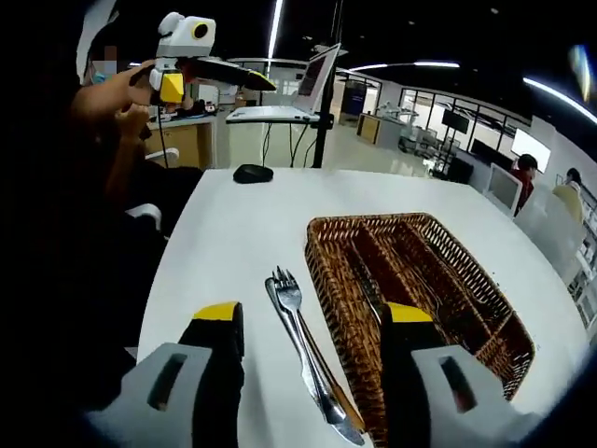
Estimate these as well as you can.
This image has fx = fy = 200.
- When you look at this photo, can you tell me which of the two, pixel (353, 138) or the fork at pixel (291, 297), is positioned farther away from the camera that took it? Reply in plain English.
- I'd go with pixel (353, 138).
- need distance pixel (250, 144) to the fork at pixel (291, 297)
Use m. Round it. Reply in plain English.
- 4.0 metres
- Give me the depth of pixel (329, 189). Use m. Round it. Reply in plain English.
- The camera is 0.5 metres from pixel (329, 189).
- Depth estimate for pixel (298, 164), please. Use m. Round it. Reply in plain English.
- About 3.0 metres from the camera.
- Is the distance from the camera to pixel (354, 212) smaller than the distance from the camera to pixel (242, 267)? Write 1 for yes and 0 for no.
- 0
